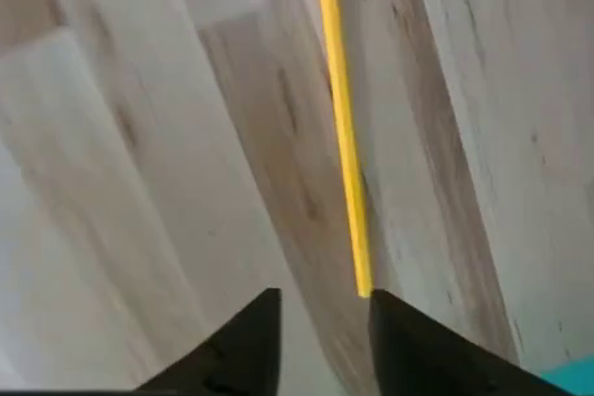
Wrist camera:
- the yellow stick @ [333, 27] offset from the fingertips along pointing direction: 86 mm
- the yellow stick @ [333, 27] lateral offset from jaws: 5 mm to the right
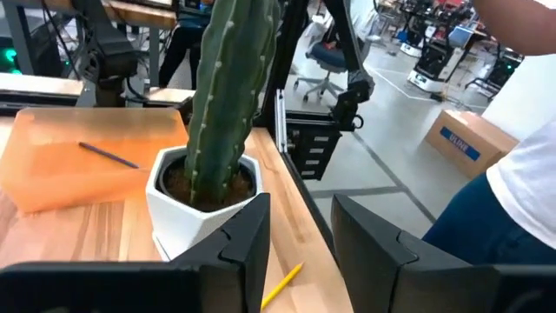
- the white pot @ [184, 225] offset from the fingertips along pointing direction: 164 mm
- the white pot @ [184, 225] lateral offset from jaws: 114 mm to the left
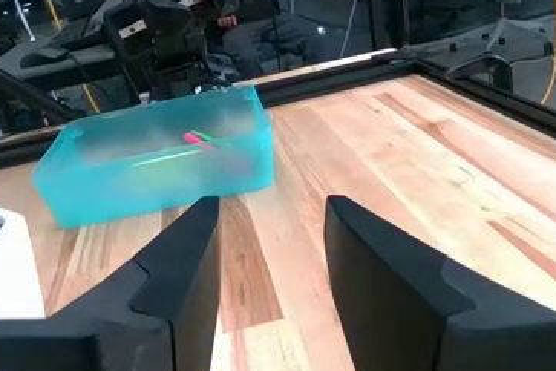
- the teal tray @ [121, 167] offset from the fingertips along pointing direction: 361 mm
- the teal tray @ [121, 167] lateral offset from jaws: 124 mm to the left
